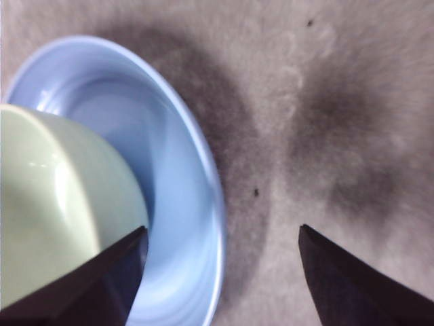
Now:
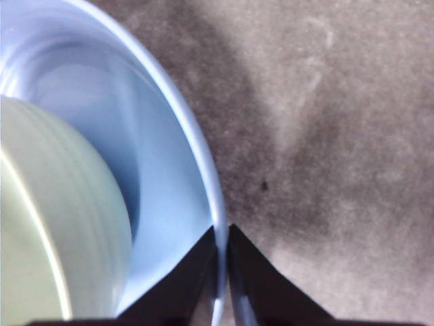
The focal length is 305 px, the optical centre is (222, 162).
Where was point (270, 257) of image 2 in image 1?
[261, 251]
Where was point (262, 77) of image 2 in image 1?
[253, 109]
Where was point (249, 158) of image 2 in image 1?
[244, 170]
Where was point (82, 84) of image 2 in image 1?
[110, 114]
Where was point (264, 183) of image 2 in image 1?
[255, 189]
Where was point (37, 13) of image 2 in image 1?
[79, 59]
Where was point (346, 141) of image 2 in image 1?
[316, 155]
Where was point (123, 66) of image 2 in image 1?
[145, 100]
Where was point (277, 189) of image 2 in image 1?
[266, 194]
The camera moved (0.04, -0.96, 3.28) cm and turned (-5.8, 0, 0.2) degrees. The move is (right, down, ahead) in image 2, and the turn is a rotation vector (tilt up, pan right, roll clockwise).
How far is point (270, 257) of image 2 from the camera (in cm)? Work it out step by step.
Match in image 1: (261, 251)
Lens distortion: small
Corrected for the turn = (261, 251) rotated by (5.8, 0, -0.2) degrees = (260, 218)
Parallax in y = 218 - 257 = -39 px
Pixels from centre = 218 - 162 = 56 px
Depth = (focal length × move down - pixels from centre × move ahead) / parallax = (305 × (-0.96) - 56 × 3.28) / (-39) = (-292.8 - 183.68) / (-39) = -476.48 / (-39) = 12.2 cm
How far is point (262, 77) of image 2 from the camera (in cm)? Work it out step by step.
Match in image 1: (253, 109)
Lens distortion: small
Corrected for the turn = (253, 109) rotated by (5.8, 0, -0.2) degrees = (253, 76)
Parallax in x = 253 - 262 = -9 px, too small to triangulate
Depth ≈ 11.0 cm
